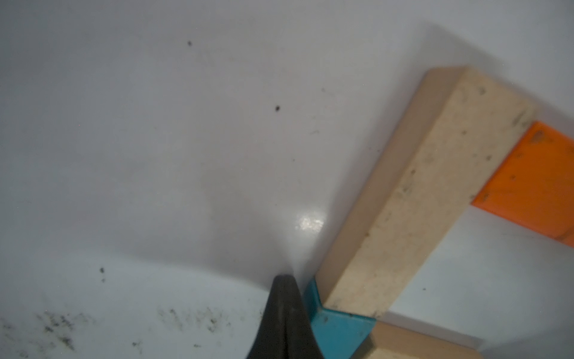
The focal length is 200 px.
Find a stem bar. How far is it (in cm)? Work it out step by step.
Position in the image: (420, 193)
Endpoints: (376, 164), (453, 223)
Size in pixels = sqrt((453 - 376)^2 + (223 - 164)^2) = 97 px
True size ≈ 3.2 cm
Distance = focal length * true size / size in pixels = 200 * 3.2 / 97 = 6.6 cm
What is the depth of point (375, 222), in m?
0.067
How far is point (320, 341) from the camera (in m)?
0.089
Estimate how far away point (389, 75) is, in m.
0.062
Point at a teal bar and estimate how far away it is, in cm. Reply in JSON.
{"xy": [336, 325], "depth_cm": 8.5}
